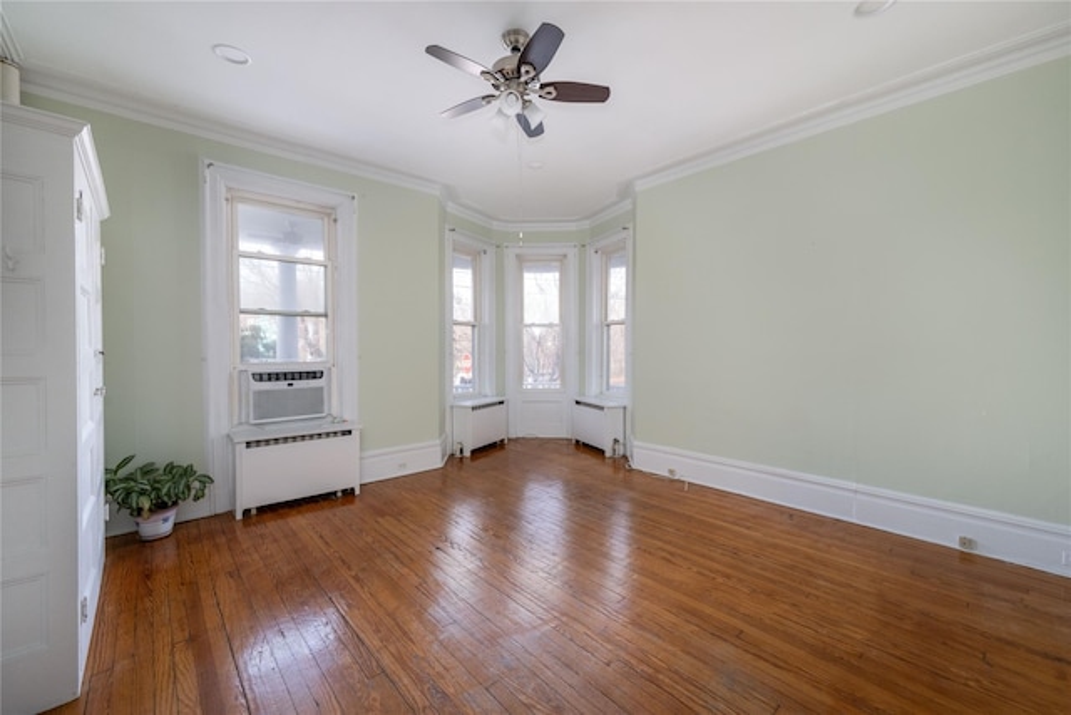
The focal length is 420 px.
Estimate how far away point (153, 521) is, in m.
2.773
